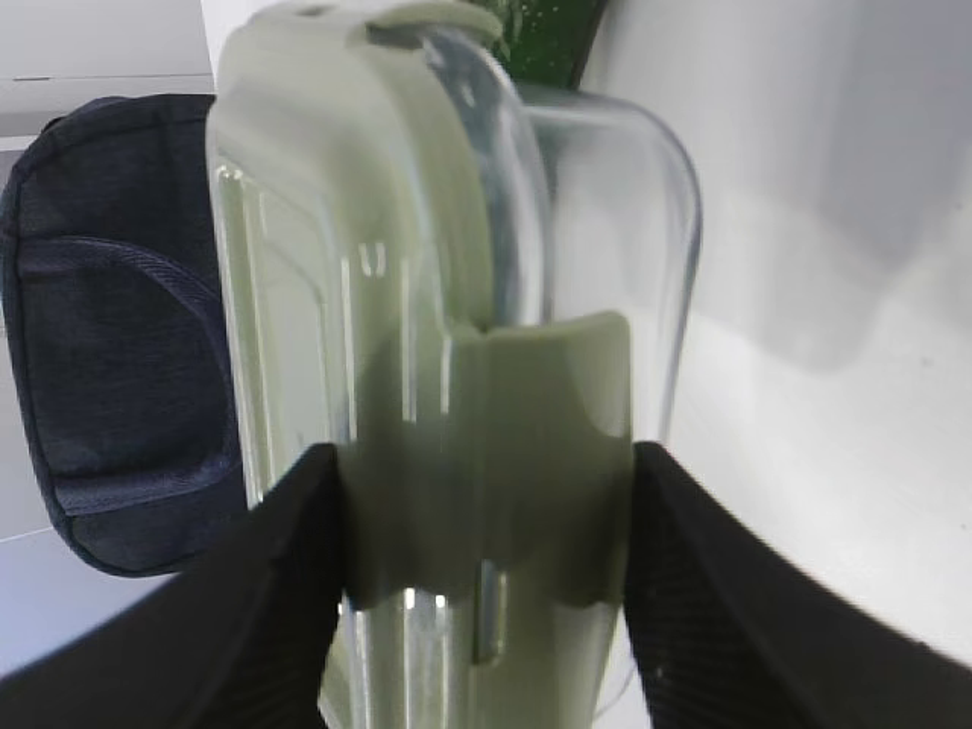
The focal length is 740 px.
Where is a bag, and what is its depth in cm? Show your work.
Pixel: (113, 302)
Opposite edges: (98, 100), (138, 575)
Apparent span = sqrt((138 - 98)^2 + (575 - 100)^2) = 477 px
True span ≈ 22.1 cm
Distance from the camera = focal length * true span / apparent span = 740 * 22.1 / 477 = 34.3 cm
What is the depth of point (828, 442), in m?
0.186
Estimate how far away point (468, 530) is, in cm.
9.6
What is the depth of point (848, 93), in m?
0.164
